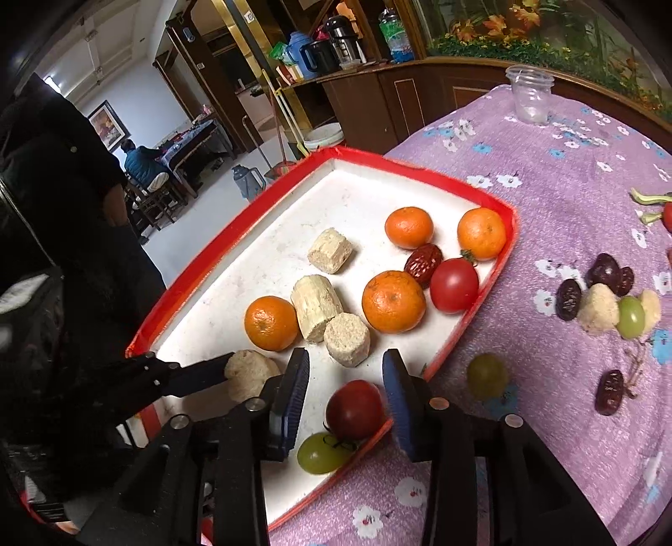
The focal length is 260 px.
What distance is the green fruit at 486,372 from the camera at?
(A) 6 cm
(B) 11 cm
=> B
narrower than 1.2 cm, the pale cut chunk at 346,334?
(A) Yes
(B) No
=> B
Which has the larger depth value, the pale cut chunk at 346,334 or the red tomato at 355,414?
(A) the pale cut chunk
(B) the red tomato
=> A
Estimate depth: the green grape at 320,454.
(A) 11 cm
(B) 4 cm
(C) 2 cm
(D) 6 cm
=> A
